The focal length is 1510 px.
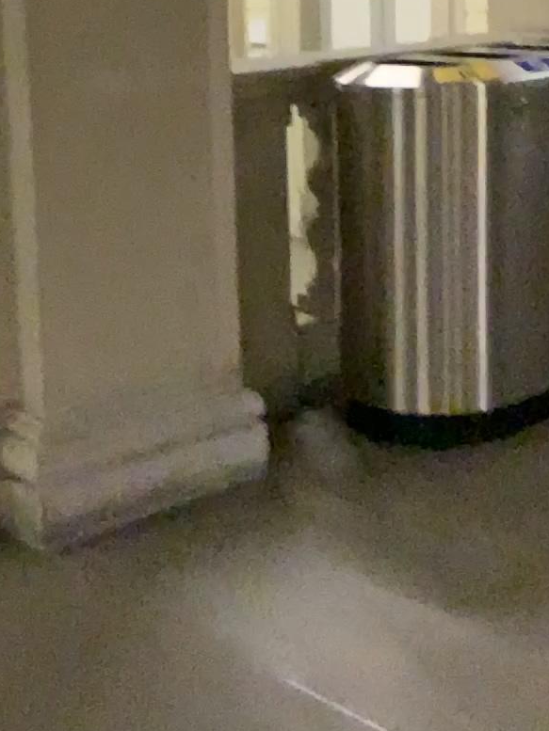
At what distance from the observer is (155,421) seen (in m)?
3.75

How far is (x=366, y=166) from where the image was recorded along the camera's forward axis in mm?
4035

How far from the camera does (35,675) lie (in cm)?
297

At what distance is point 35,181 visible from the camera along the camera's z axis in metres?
3.44

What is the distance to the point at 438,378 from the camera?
4.05m

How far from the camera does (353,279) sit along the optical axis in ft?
14.3

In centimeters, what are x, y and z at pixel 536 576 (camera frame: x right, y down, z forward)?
(56, 44, 339)

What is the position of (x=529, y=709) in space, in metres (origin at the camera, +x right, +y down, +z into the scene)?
(0.45, 0.60, 2.84)

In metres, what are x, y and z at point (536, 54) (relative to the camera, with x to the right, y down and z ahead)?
(0.72, -0.85, 4.11)

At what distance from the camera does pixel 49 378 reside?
3.57m

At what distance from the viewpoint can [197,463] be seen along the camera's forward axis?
3790mm

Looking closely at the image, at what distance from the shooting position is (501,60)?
3989mm
